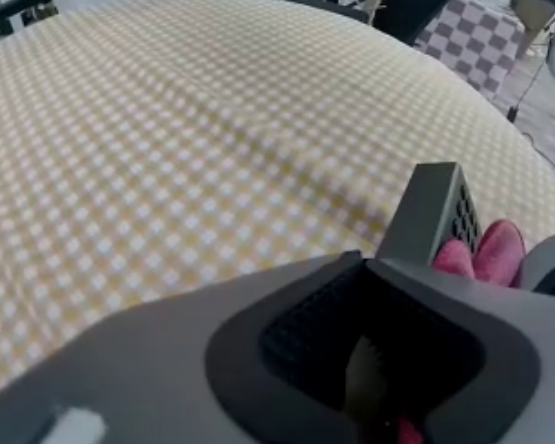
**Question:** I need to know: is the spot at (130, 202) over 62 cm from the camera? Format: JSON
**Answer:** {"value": false}

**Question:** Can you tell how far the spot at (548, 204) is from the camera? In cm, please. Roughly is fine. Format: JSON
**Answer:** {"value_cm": 27}

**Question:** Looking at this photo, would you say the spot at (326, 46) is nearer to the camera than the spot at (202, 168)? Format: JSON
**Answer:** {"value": false}

